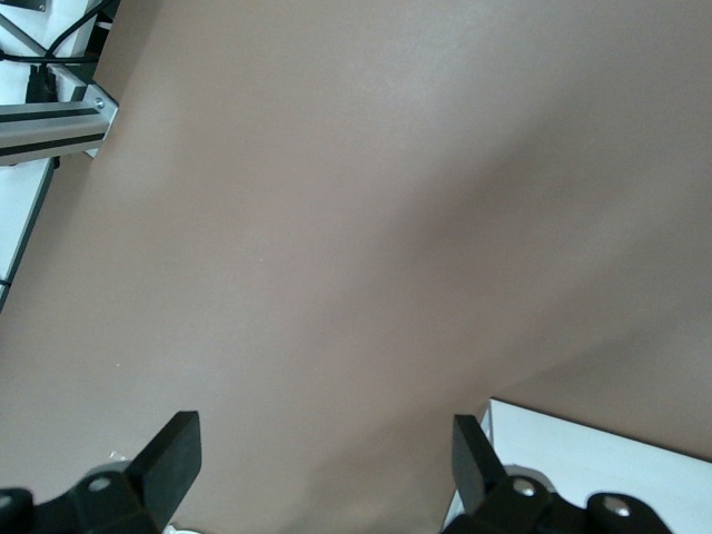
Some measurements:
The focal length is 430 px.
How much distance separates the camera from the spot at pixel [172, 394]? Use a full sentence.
The range from the camera to the spot at pixel [172, 394] is 65.3 centimetres.
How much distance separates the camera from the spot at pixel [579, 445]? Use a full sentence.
The range from the camera to the spot at pixel [579, 445] is 47.7 centimetres.
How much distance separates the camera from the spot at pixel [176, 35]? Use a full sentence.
The range from the camera to the spot at pixel [176, 35] is 44.1 centimetres.
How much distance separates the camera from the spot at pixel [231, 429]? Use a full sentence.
The range from the camera to the spot at pixel [231, 429] is 65.5 centimetres.
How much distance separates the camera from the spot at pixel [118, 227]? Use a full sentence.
The range from the camera to the spot at pixel [118, 227] is 55.4 centimetres.
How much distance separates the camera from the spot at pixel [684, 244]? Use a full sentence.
The range from the camera to the spot at pixel [684, 244] is 41.4 centimetres.
